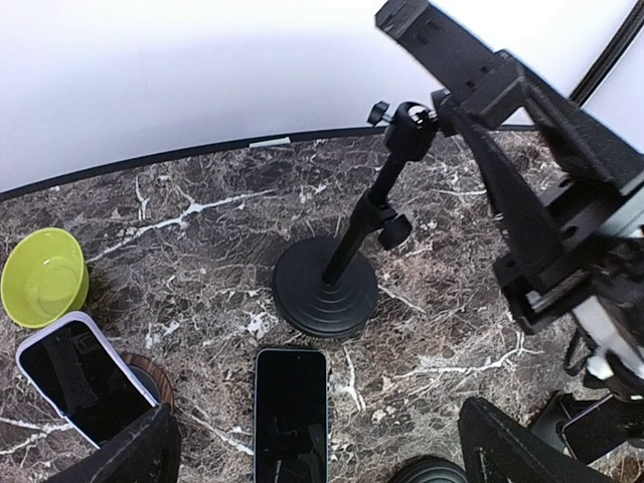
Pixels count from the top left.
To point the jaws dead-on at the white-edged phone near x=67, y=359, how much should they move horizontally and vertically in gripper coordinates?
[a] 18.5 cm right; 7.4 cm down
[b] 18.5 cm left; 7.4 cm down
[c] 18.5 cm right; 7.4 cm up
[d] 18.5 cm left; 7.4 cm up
b
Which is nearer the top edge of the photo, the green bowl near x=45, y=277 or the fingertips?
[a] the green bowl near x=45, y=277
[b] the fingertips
a
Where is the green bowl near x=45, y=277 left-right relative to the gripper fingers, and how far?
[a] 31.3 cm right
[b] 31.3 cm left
b
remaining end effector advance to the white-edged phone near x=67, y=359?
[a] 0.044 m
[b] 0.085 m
b
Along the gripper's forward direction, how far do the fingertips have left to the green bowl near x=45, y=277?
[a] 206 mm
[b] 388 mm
a
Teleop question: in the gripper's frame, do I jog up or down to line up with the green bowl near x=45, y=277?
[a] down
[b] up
a
